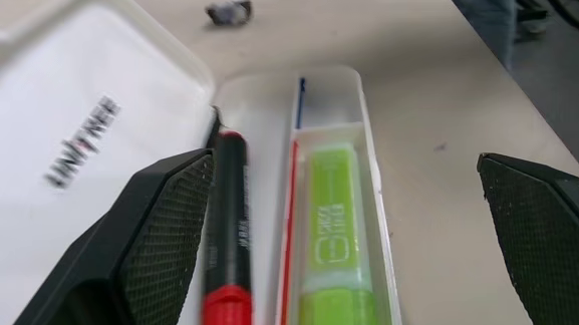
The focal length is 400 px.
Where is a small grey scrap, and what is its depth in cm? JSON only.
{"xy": [229, 11], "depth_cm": 34.1}
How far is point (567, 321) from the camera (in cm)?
6.7
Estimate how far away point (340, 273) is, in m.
0.15
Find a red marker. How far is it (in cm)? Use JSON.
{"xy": [227, 280], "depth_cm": 14.9}
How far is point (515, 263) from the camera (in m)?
0.09
